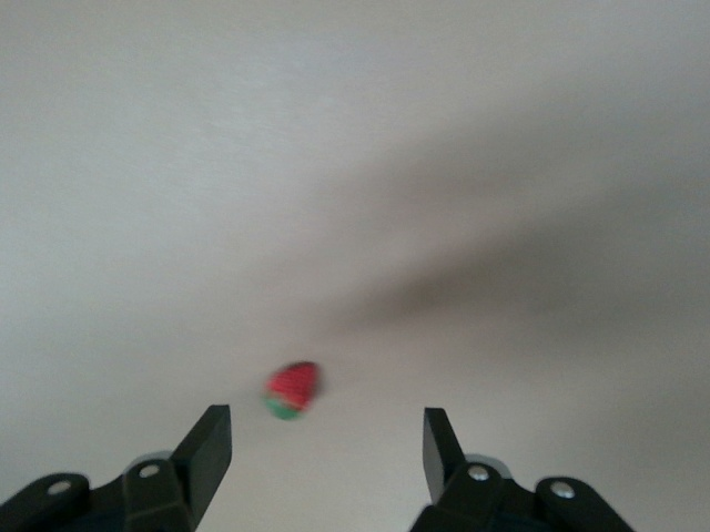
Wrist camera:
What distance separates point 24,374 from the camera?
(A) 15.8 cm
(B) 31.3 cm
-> B
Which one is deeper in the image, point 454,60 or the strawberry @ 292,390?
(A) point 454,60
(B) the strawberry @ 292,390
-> B
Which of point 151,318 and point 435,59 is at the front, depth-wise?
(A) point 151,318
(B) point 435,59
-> B
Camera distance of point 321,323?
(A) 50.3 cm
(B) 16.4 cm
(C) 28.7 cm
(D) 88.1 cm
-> C
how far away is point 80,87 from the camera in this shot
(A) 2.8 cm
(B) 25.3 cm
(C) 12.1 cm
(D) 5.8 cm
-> B
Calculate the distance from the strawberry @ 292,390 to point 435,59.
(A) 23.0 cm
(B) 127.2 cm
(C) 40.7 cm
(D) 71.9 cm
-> A
